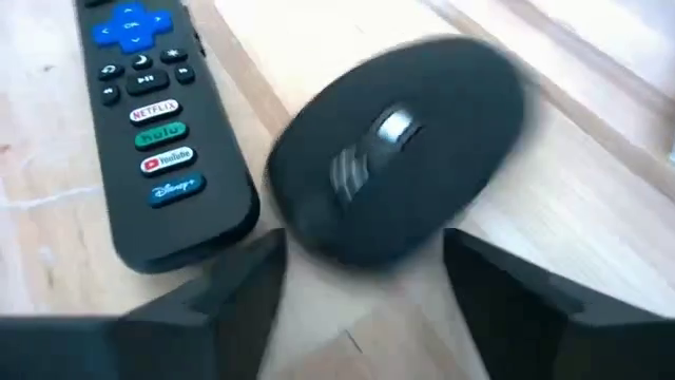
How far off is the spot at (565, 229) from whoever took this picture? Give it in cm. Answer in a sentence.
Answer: Seen from the camera, the spot at (565, 229) lies at a depth of 12.0 cm.
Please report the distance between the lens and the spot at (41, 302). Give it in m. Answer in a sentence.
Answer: Measured from the camera, the spot at (41, 302) is 0.093 m away.
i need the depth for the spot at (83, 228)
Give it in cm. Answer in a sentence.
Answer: The estimated depth of the spot at (83, 228) from the camera is 10.5 cm.
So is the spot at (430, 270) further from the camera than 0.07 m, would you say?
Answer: yep
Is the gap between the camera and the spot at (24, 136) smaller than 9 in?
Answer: yep
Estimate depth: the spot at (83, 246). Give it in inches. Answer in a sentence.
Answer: The depth of the spot at (83, 246) is 4.0 in.
